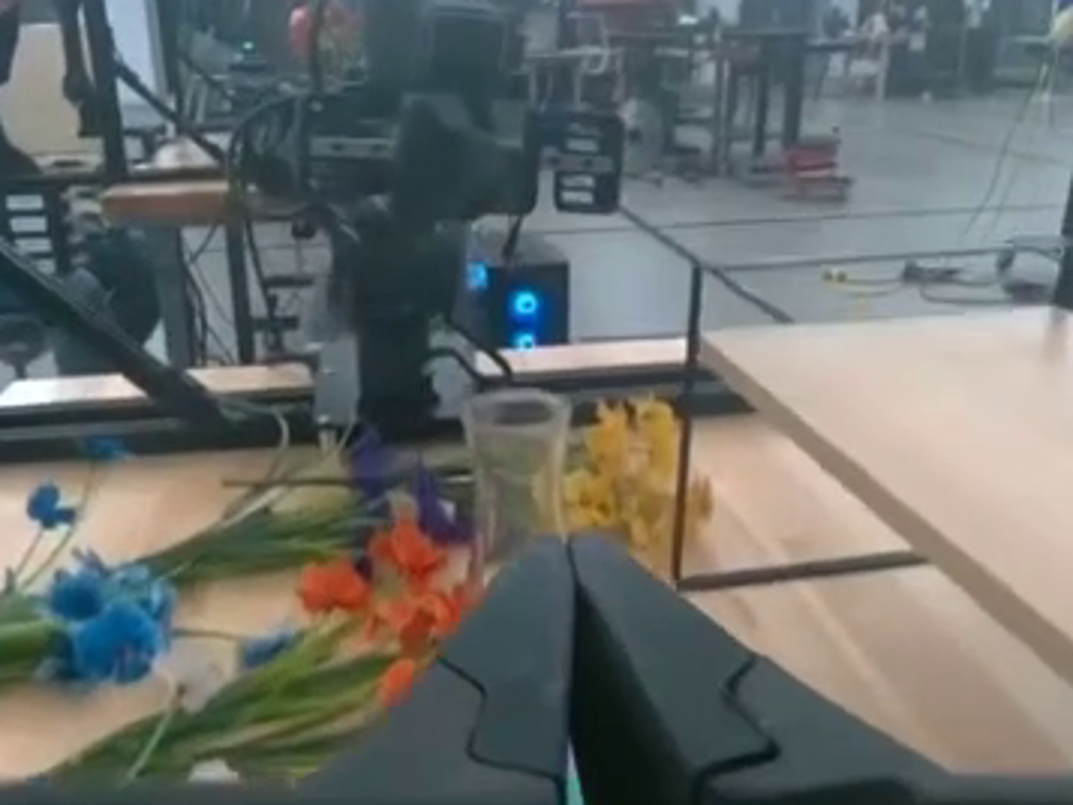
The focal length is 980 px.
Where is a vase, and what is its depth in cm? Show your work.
Location: (506, 452)
Endpoints: (473, 479), (560, 479)
Size in the image = 560 - 473 = 87 px
Real size ~ 3.7 cm
Distance from the camera = focal length * real size / size in the image = 980 * 3.7 / 87 = 41.7 cm
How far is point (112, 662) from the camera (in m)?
0.429
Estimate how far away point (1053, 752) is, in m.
0.413
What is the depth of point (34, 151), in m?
2.014
